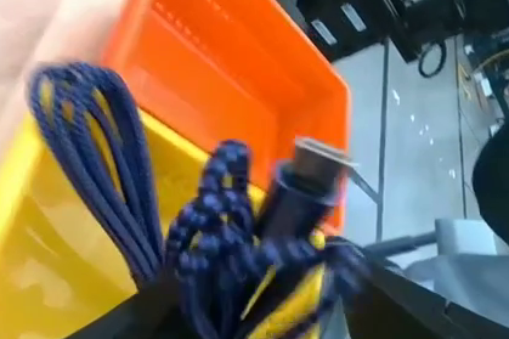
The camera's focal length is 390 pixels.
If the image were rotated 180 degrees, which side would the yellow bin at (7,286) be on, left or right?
right
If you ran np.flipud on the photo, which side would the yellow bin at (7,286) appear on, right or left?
left
